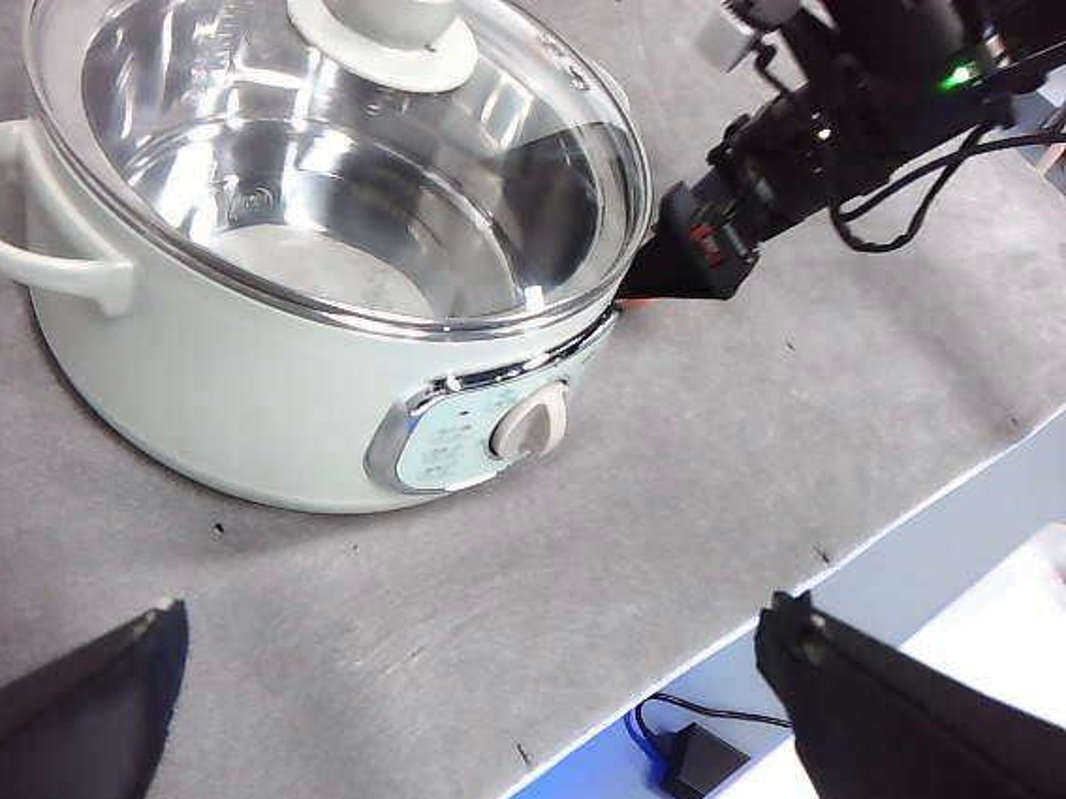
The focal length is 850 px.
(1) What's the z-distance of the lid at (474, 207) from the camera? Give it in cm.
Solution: 44
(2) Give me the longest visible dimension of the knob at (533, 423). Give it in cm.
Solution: 4
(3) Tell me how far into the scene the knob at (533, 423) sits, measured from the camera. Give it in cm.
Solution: 33
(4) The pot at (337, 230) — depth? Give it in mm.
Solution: 457
